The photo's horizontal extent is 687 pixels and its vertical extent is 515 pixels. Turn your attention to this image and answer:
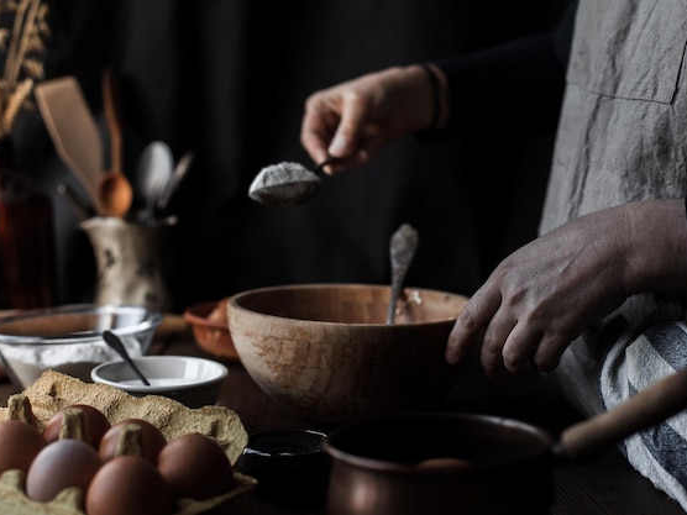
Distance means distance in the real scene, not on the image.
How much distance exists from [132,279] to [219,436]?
82 cm

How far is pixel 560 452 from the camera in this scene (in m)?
0.58

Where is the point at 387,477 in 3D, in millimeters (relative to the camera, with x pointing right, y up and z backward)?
(26, -128, -570)

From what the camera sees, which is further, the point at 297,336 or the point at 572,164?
the point at 572,164

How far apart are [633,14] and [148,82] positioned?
1.01 metres

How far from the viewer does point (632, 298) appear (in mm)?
938

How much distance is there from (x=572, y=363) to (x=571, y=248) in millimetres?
226

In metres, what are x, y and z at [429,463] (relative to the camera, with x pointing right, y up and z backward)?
(0.05, -0.13, -0.60)

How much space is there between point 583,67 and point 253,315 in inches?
18.7

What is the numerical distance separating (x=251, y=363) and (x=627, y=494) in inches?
14.8

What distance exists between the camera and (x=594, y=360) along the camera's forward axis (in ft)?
3.19

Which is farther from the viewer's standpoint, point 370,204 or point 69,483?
point 370,204

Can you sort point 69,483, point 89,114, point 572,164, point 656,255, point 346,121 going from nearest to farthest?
point 69,483 → point 656,255 → point 572,164 → point 346,121 → point 89,114

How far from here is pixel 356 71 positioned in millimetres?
1753

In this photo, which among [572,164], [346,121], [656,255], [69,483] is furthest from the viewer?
[346,121]

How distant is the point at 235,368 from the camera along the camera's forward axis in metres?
1.29

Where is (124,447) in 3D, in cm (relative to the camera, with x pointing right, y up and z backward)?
(-15, -13, -65)

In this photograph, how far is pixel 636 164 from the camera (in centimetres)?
95

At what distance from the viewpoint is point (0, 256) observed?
154 cm

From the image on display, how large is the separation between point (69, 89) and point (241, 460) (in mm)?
1097

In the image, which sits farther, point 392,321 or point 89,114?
point 89,114

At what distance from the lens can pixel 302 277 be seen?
1.84 m

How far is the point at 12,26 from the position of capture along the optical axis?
1.75m
